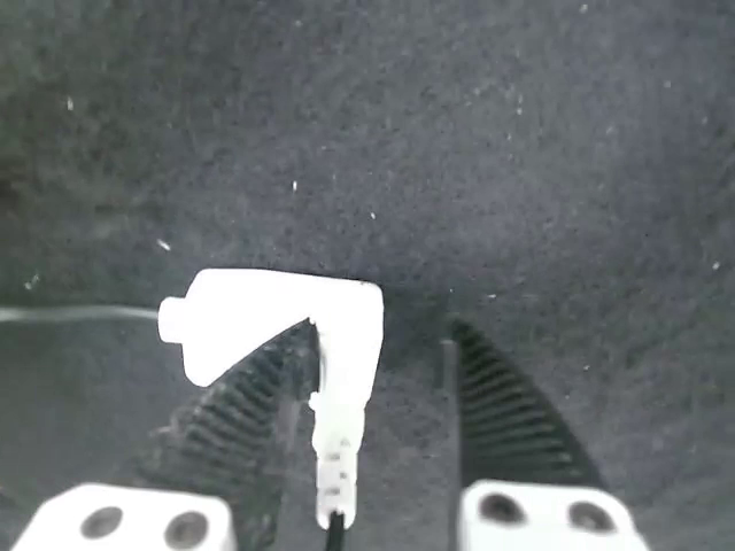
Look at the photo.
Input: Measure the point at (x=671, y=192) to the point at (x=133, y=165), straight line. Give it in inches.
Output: 4.9 inches
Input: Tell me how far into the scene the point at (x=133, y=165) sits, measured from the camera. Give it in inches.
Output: 4.9 inches
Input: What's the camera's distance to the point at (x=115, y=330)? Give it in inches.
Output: 6.0 inches
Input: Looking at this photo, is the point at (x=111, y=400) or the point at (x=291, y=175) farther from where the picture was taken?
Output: the point at (x=111, y=400)
